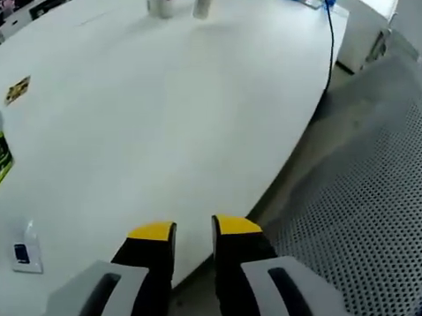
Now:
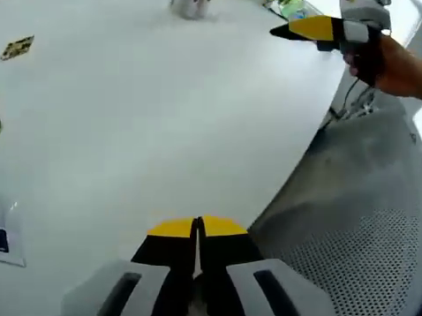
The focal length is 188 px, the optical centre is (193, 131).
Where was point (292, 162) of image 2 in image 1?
[296, 131]
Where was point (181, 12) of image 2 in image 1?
[159, 14]
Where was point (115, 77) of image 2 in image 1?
[104, 91]
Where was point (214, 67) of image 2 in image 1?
[198, 56]
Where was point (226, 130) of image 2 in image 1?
[215, 113]
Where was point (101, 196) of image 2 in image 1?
[102, 198]
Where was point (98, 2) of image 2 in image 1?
[83, 27]
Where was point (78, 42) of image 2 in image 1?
[69, 70]
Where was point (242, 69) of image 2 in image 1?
[228, 50]
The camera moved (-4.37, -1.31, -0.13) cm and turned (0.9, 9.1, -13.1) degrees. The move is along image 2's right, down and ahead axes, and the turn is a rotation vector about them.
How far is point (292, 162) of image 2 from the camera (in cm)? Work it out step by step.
In image 1: (296, 131)
Lens distortion: too large to triangulate
Depth by eye ≈ 21.8 cm
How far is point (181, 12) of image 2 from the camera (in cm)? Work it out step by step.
In image 1: (159, 14)
Lens distortion: too large to triangulate
Depth by eye ≈ 35.5 cm
